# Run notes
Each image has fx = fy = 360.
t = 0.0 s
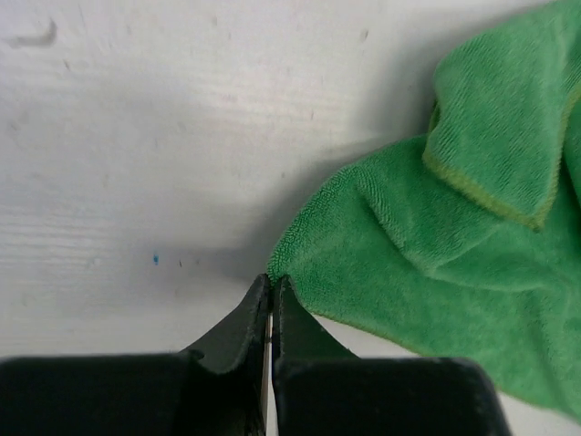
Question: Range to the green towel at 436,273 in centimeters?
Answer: Roughly 18.0 centimeters.

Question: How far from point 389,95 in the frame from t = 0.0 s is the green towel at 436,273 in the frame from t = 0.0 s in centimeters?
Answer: Roughly 9.2 centimeters.

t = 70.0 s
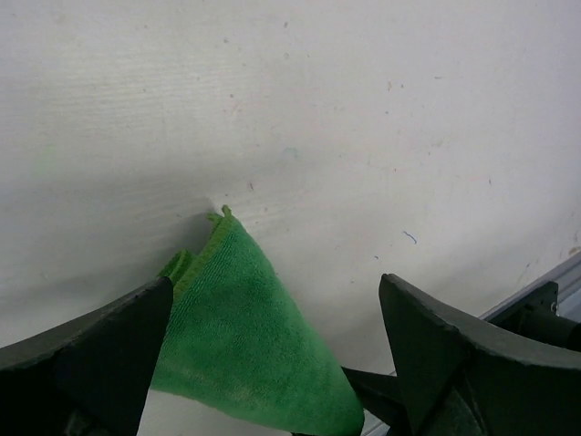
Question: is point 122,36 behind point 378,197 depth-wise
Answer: Nope.

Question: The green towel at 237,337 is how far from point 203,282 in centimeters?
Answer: Roughly 3.4 centimeters.

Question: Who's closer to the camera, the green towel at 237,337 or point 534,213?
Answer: The green towel at 237,337.

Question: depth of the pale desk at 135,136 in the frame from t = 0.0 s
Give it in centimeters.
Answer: Roughly 14.0 centimeters.

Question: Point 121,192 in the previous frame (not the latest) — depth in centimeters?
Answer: Roughly 14.4 centimeters.

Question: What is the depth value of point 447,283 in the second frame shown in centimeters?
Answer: Roughly 37.4 centimeters.

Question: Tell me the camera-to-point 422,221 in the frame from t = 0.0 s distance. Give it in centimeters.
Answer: Roughly 16.3 centimeters.

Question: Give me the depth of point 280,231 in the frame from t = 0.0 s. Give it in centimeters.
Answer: Roughly 16.9 centimeters.

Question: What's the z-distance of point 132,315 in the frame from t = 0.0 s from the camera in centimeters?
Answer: Roughly 15.8 centimeters.

